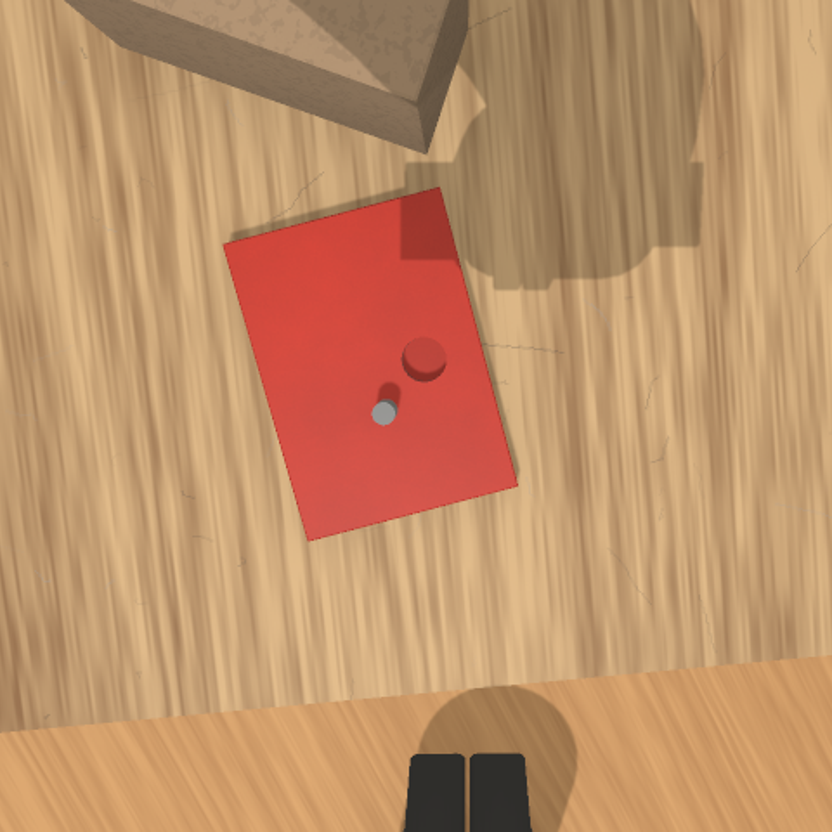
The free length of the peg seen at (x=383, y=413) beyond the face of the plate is 1.2 centimeters.
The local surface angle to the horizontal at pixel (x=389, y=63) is 0 deg.
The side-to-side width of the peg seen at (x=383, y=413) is 0.7 centimeters.
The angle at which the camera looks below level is 84 deg.
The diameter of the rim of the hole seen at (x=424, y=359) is 1.5 centimeters.
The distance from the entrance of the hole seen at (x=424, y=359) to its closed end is 0.6 centimeters.
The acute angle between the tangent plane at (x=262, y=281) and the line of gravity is 90 deg.
